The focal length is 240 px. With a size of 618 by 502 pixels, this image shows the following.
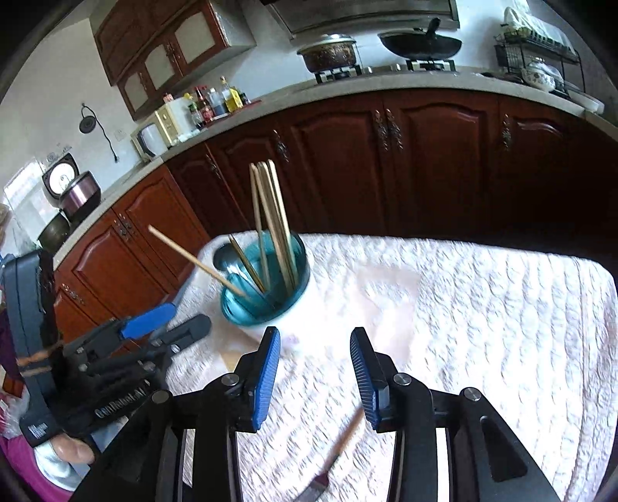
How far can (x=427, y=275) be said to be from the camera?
0.30 m

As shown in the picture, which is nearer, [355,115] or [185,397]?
[185,397]

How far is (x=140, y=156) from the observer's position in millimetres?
1298

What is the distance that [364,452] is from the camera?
0.20 m

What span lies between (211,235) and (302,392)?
1.39m

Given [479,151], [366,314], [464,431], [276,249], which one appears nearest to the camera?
[464,431]

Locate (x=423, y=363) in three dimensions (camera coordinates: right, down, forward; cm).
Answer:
(13.7, 10.8, 25.3)

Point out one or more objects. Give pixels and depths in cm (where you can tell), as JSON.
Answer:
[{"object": "wooden handle", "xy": [345, 436], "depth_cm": 22.3}, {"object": "rice cooker", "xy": [73, 189]}, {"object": "holder", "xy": [270, 324]}]

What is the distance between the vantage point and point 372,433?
217 millimetres

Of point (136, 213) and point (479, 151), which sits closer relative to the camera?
point (479, 151)

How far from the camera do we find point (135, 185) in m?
0.94

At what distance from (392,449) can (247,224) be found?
1.24 metres

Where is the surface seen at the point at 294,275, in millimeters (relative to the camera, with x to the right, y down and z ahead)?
(-21, 1, 289)

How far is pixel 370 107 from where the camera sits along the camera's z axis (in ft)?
2.04

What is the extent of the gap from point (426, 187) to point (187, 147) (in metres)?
1.10

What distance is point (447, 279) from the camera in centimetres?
28.9

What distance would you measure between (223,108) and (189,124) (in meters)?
0.28

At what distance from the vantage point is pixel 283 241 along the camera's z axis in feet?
0.92
